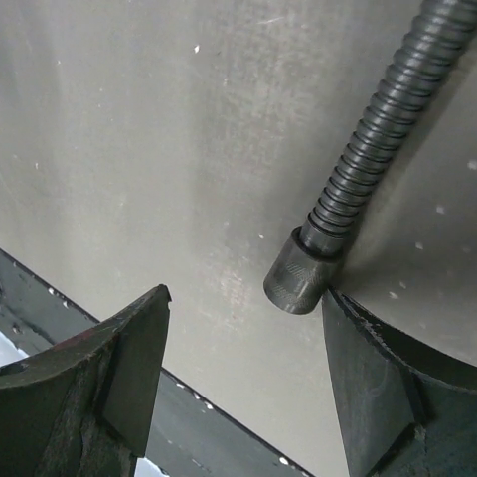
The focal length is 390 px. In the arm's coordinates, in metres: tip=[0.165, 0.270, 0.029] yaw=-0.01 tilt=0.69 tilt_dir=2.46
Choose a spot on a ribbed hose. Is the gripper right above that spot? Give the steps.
Ribbed hose: at (445, 25)
Where the gripper would land: (272, 272)
Offset right in the image: about 0.051 m
Offset up in the image: about 0.090 m
Image right, in the arm's axes = (cos(yaw), sin(yaw)) = (cos(-0.01), sin(-0.01)) = (1.000, -0.010)
Image up, in the arm's axes = (-sin(yaw), cos(yaw)) = (0.010, 1.000)
Move = offset right * image right + offset up * image up = 0.051 * (1.000, -0.010) + 0.090 * (0.010, 1.000) = (0.052, 0.089) m
New position = tip + move = (0.165, 0.270) + (0.052, 0.089) = (0.217, 0.359) m
Length of the move = sqrt(0.052^2 + 0.089^2) = 0.103 m
Lined up (within 0.02 m)? 0.103 >= 0.02, so no
